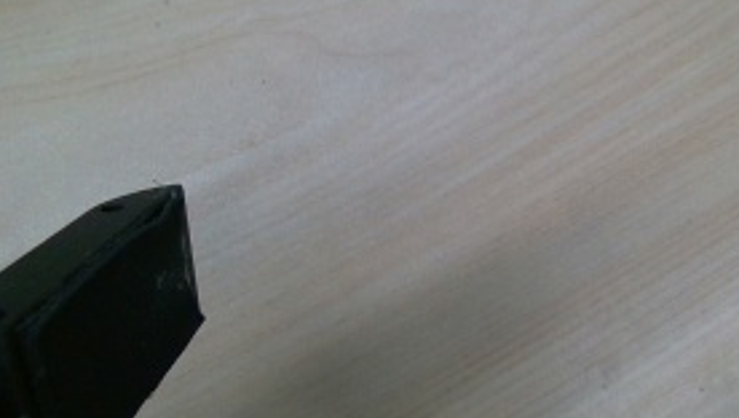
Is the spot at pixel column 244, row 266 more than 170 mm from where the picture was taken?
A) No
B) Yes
A
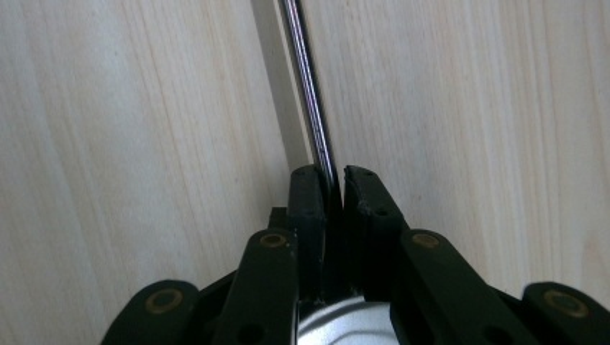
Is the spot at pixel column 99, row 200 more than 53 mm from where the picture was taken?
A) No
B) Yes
B
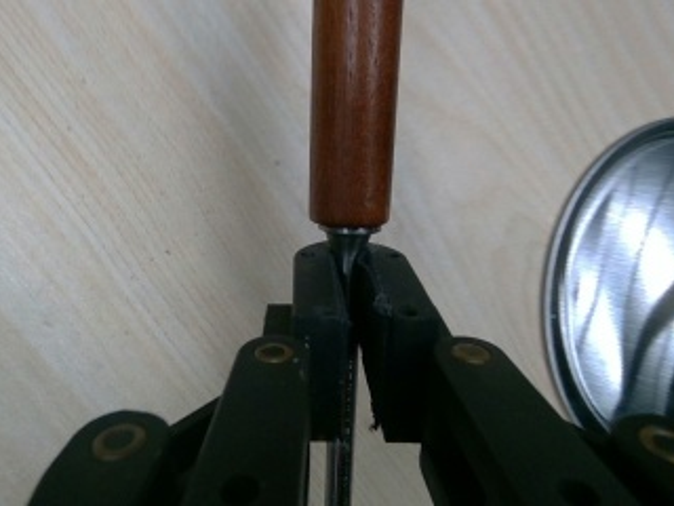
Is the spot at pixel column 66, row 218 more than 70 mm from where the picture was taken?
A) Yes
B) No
A
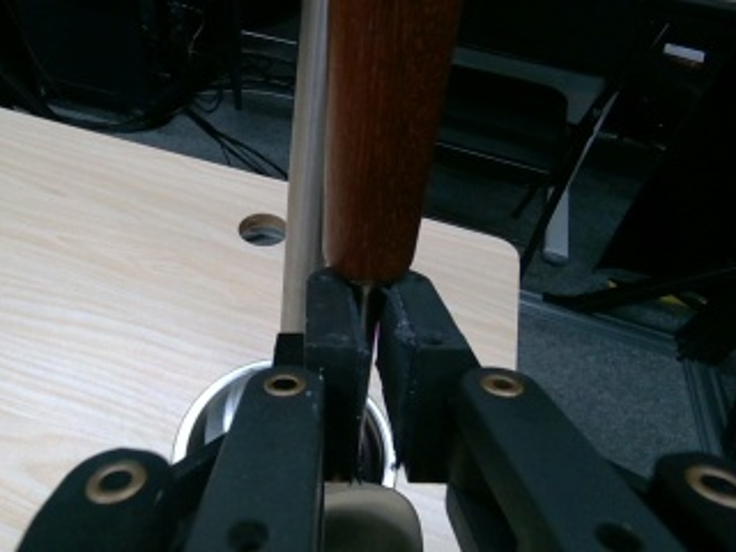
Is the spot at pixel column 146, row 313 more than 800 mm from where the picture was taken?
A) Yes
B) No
B
